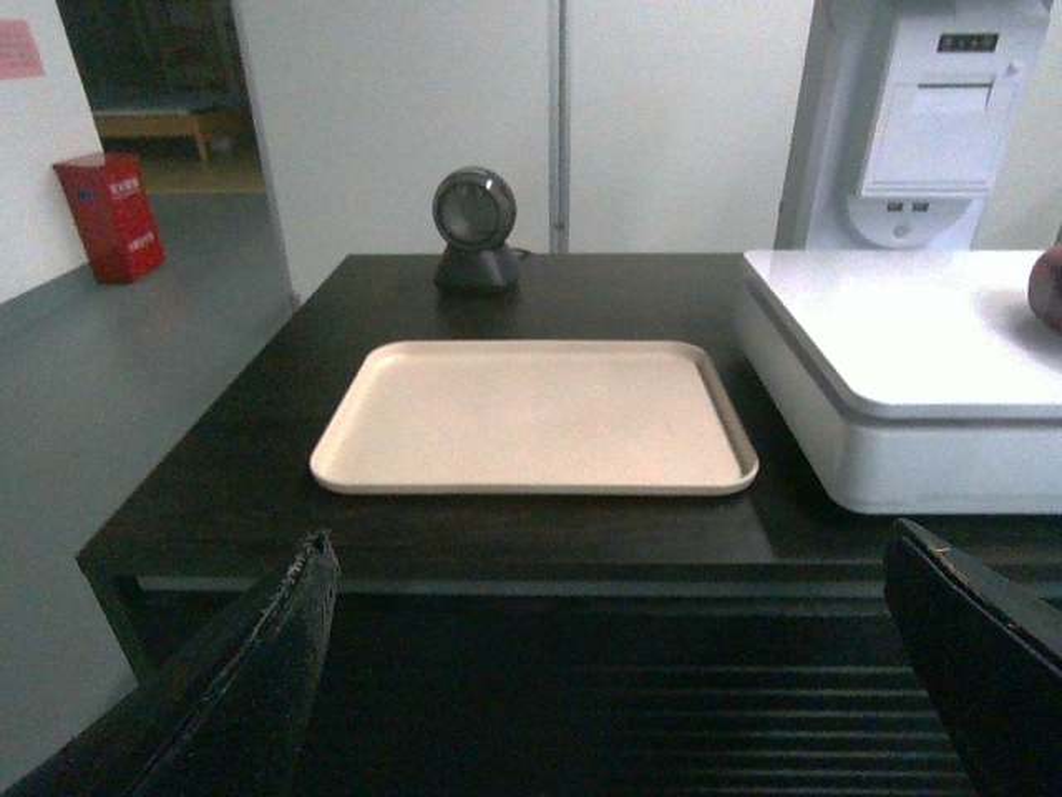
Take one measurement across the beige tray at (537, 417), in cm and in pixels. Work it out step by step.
Actual size ≈ 30.2 cm
Edge pixels: (334, 416), (737, 418)
Size in pixels = √((737 - 334)² + (418 - 416)²) = 403 px
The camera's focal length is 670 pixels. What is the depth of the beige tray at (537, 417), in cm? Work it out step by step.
Distance = focal length · actual size / size in pixels = 670 · 30.2 / 403 = 50.2 cm
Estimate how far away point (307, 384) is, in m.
0.575
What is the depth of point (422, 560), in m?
0.389
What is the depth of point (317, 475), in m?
0.438
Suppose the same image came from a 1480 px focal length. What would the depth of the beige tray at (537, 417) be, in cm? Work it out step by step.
Distance = focal length · actual size / size in pixels = 1480 · 30.2 / 403 = 110.9 cm
